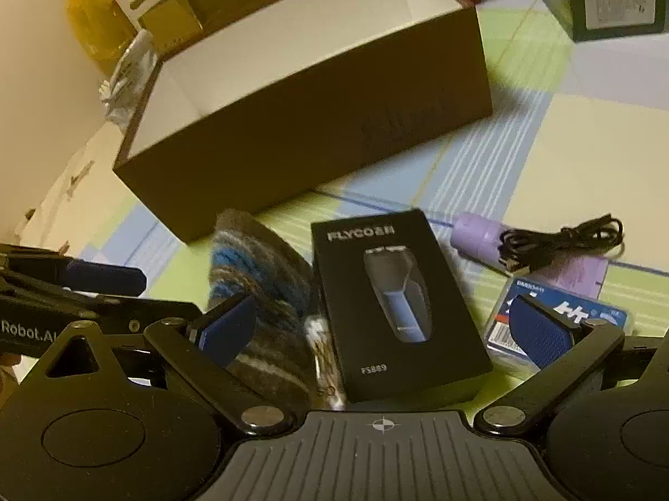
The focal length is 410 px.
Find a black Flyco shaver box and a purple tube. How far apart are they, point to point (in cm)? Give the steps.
Black Flyco shaver box: pixel (409, 348), depth ≈ 20.7 cm
Purple tube: pixel (473, 234), depth ≈ 27.8 cm
Gap across the image ≈ 7.2 cm
Depth gap = 27.8 - 20.7 = 7.1 cm
Total distance = sqrt(gap across the image^2 + depth gap^2) = sqrt(7.2^2 + 7.1^2) = 10.1 cm
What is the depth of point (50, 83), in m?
1.22
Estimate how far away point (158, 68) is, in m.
0.47
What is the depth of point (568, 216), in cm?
28.9
